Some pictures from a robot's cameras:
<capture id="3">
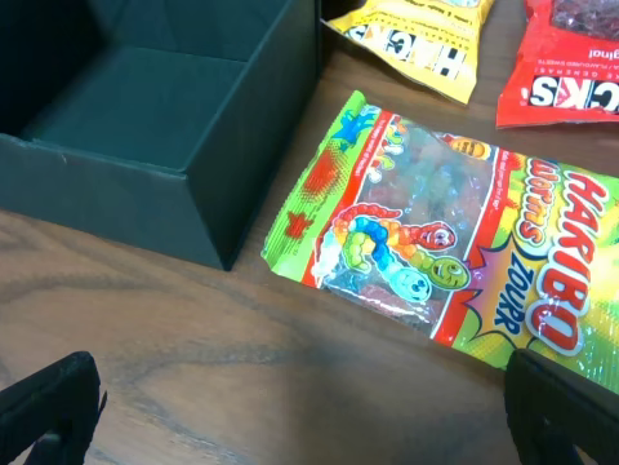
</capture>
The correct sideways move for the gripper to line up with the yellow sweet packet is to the right.
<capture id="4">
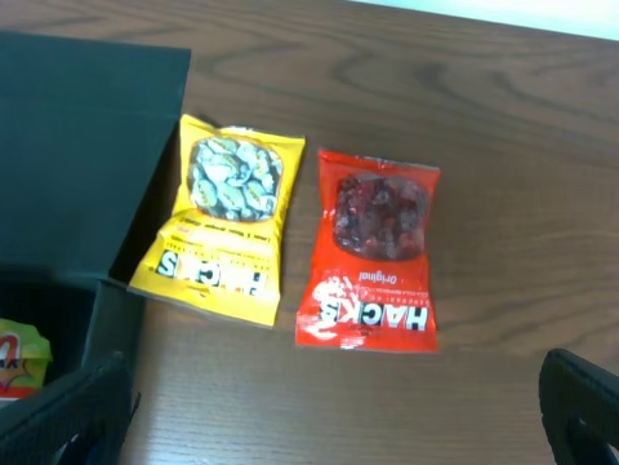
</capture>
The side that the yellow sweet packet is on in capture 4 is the left.
